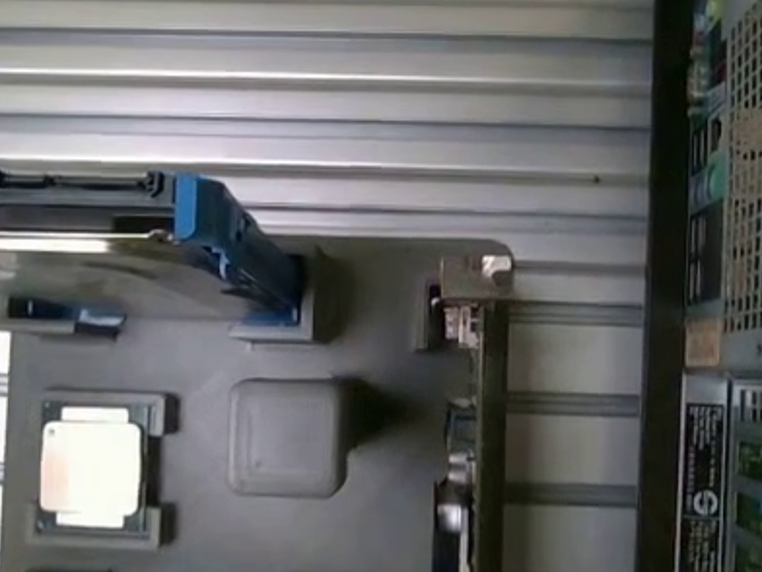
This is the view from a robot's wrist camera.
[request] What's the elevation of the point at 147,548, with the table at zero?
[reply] 17 millimetres
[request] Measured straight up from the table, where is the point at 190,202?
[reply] 168 millimetres
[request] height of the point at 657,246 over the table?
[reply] 18 millimetres
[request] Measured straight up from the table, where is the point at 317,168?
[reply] 0 millimetres
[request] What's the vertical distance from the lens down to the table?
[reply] 337 millimetres
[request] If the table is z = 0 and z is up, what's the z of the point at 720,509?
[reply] 20 millimetres
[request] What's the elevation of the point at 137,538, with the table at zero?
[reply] 18 millimetres
